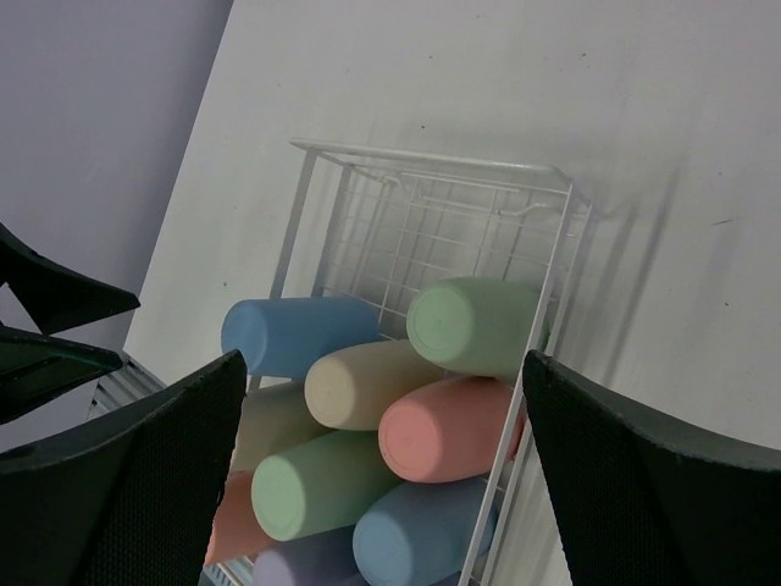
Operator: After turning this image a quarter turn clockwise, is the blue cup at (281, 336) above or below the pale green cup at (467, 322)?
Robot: above
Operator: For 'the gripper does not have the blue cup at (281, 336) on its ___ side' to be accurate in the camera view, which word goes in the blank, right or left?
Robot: right
